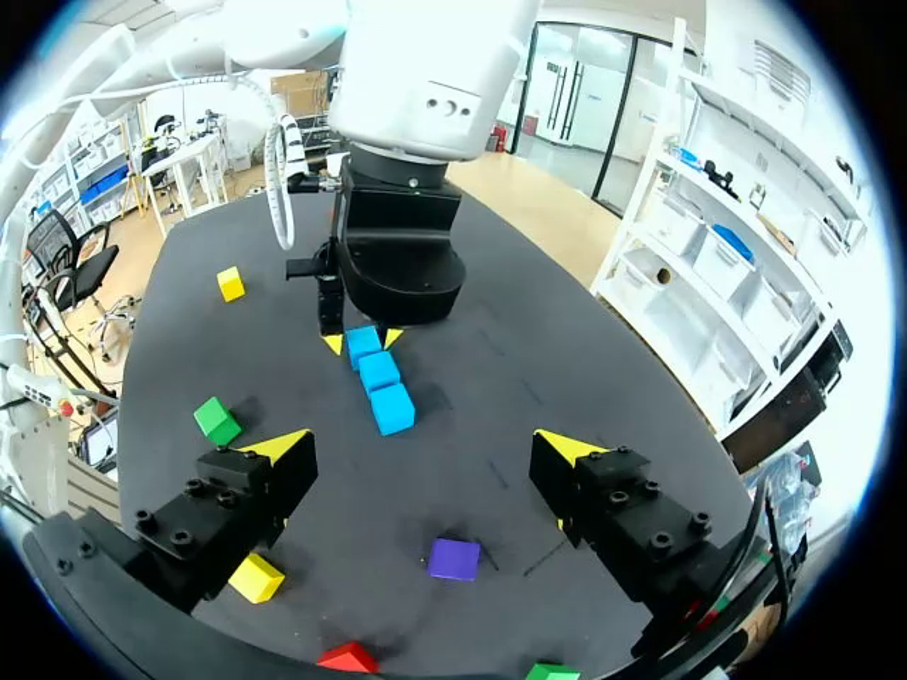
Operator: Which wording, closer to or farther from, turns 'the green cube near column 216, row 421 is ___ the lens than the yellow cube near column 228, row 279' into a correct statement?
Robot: closer to
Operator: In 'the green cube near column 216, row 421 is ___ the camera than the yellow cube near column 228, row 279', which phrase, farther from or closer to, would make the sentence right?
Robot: closer to
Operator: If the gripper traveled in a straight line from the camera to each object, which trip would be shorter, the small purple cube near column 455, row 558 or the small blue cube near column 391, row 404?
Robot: the small purple cube
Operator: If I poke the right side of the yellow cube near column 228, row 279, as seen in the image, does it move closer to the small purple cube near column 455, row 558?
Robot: no
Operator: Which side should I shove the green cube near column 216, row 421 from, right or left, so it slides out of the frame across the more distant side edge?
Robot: left
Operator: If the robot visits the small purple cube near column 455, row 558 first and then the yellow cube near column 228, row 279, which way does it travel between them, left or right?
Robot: left
